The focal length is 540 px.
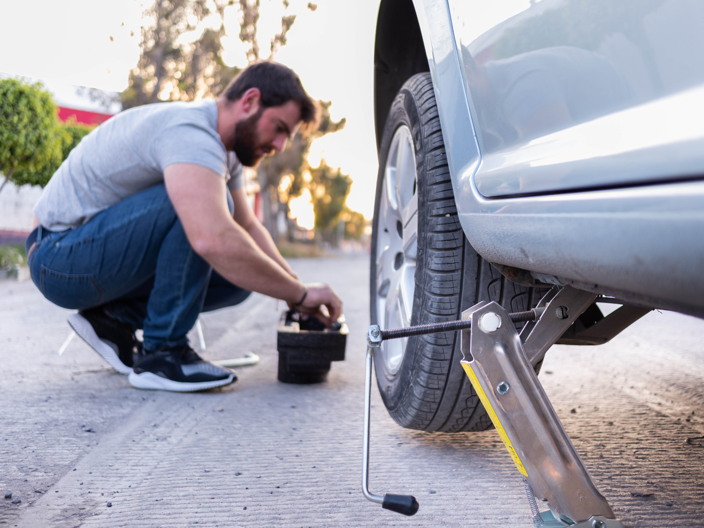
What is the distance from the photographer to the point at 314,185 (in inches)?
1506

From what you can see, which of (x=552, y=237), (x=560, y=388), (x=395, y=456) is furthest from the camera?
(x=560, y=388)

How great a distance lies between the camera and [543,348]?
0.98m

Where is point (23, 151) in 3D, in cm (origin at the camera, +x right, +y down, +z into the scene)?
(-479, -164, 799)

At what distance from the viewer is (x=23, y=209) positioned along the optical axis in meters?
13.2

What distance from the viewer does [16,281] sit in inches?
274

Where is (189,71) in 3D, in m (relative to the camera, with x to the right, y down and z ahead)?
(-5.20, -6.17, 17.40)

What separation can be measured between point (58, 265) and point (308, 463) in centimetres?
138

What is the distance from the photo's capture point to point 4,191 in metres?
12.6

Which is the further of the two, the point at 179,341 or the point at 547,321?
the point at 179,341

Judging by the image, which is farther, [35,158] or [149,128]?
[35,158]

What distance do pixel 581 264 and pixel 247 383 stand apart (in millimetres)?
1713

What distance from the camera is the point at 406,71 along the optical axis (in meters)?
1.93

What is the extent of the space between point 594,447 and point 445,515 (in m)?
0.58

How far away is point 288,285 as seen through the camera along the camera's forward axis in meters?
2.06

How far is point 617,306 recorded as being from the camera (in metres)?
3.19

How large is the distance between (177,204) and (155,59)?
51.5ft

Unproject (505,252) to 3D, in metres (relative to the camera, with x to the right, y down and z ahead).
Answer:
(0.27, -0.02, 0.94)

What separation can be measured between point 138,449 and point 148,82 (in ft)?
54.6

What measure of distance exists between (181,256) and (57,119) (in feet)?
27.7

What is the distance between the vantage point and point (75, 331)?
2.27m

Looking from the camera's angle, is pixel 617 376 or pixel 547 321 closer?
pixel 547 321

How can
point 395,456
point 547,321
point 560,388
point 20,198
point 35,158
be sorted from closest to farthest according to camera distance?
1. point 547,321
2. point 395,456
3. point 560,388
4. point 35,158
5. point 20,198
